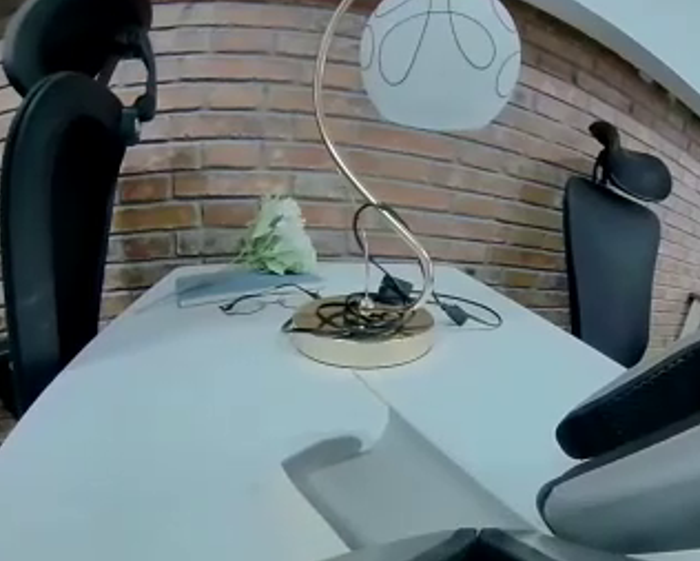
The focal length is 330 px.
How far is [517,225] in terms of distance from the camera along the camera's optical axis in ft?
2.764

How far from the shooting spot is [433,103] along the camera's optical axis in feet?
0.846

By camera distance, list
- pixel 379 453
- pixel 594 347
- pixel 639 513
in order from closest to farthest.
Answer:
pixel 639 513
pixel 379 453
pixel 594 347

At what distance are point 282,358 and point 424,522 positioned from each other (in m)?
0.219

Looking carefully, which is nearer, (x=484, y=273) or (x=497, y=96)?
(x=497, y=96)

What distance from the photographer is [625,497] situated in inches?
2.01

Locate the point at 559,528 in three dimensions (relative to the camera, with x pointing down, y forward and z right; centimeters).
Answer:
(7.2, 6.6, 5.7)

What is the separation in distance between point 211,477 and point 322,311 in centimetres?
20.1

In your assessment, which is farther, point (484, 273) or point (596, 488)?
point (484, 273)

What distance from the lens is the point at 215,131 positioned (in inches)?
28.34

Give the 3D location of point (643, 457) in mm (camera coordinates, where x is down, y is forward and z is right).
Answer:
(43, 54, 72)

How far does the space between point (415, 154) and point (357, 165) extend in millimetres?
132

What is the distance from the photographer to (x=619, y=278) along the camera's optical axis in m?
0.656

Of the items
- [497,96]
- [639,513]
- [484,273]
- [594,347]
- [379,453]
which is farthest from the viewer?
[484,273]

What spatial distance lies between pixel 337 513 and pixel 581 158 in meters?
1.050

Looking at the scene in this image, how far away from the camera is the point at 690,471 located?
40 millimetres

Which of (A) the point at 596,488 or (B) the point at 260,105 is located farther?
(B) the point at 260,105

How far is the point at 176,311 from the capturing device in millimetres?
465

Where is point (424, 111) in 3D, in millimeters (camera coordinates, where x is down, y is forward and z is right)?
(-141, 274, 53)

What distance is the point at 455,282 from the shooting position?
0.641m

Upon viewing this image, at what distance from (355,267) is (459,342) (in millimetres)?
398

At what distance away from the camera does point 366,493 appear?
6.37 inches

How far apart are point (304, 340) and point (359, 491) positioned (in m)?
0.175
